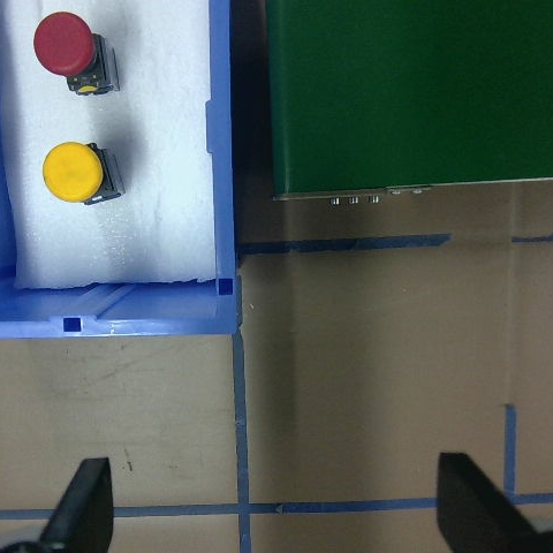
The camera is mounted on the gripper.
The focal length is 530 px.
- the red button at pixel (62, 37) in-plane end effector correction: Left 4.6 inches, then up 7.4 inches
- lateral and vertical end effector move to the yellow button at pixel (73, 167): Left 4.5 inches, then up 4.2 inches
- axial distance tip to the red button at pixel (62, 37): 7.7 inches
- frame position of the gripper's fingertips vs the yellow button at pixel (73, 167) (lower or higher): Lower
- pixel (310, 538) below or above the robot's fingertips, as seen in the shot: Below
